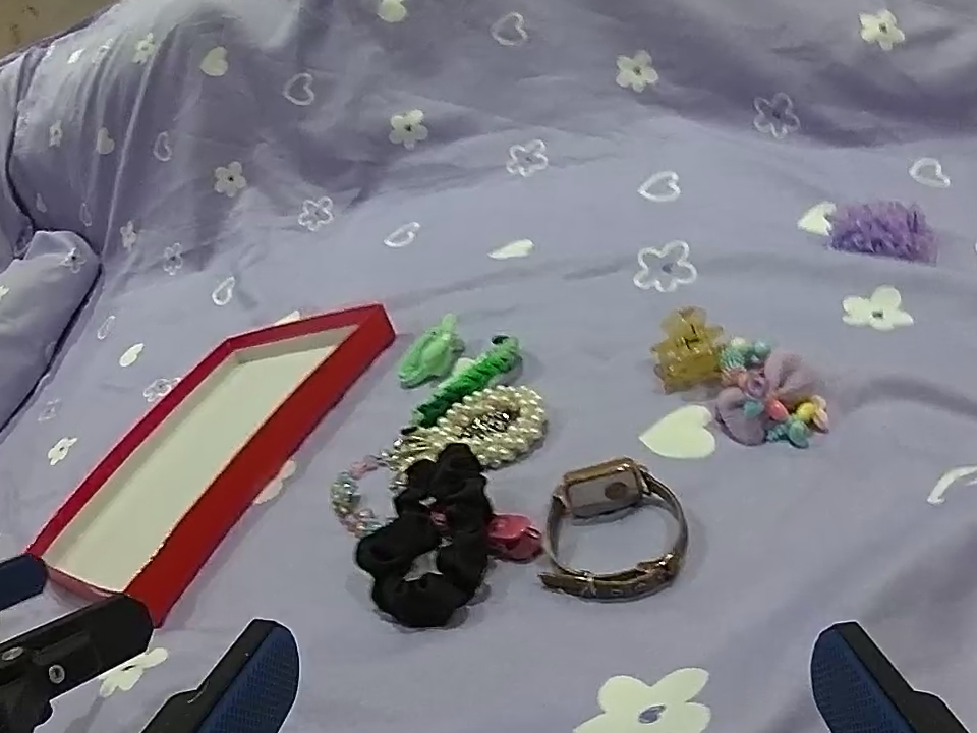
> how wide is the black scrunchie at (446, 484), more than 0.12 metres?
No.
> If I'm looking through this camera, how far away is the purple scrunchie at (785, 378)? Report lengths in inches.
11.0
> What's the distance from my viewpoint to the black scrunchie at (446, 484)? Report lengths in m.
0.269
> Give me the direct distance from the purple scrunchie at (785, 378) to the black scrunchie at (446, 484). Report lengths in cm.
16.3
